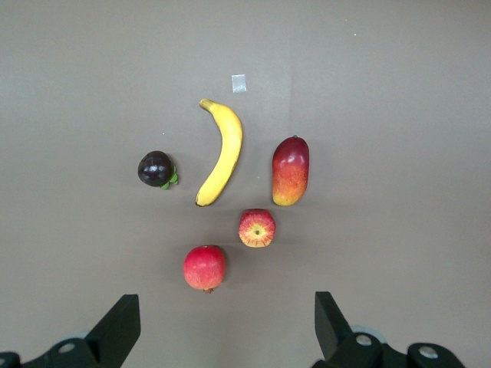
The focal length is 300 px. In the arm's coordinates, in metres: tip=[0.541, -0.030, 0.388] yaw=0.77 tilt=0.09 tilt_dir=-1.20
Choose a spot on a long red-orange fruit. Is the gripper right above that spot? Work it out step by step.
Long red-orange fruit: at (290, 157)
Going straight down, the gripper lands at: (250, 183)
Gap right in the image ~ 0.069 m
Gap up in the image ~ 0.051 m
Image right, in the arm's axes = (cos(yaw), sin(yaw)) = (cos(0.77), sin(0.77)) = (0.718, 0.696)
Image up, in the arm's axes = (-sin(yaw), cos(yaw)) = (-0.696, 0.718)
Move = gap right * image right + gap up * image up = 0.069 * (0.718, 0.696) + 0.051 * (-0.696, 0.718) = (0.014, 0.085) m
New position = tip + move = (0.541, -0.030) + (0.014, 0.085) = (0.555, 0.055) m
Length of the move = sqrt(0.014**2 + 0.085**2) = 0.086 m
Lined up (within 0.02 m)? 0.086 >= 0.02, so no
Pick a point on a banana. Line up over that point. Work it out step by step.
Banana: at (229, 124)
Going straight down, the gripper lands at: (250, 183)
Gap right in the image ~ -0.033 m
Gap up in the image ~ 0.107 m
Image right, in the arm's axes = (cos(yaw), sin(yaw)) = (cos(0.77), sin(0.77)) = (0.718, 0.696)
Image up, in the arm's axes = (-sin(yaw), cos(yaw)) = (-0.696, 0.718)
Move = gap right * image right + gap up * image up = -0.033 * (0.718, 0.696) + 0.107 * (-0.696, 0.718) = (-0.098, 0.054) m
New position = tip + move = (0.541, -0.030) + (-0.098, 0.054) = (0.443, 0.024) m
Length of the move = sqrt((-0.098)**2 + 0.054**2) = 0.112 m
Lined up before the move (within 0.02 m)? 0.112 >= 0.02, so no
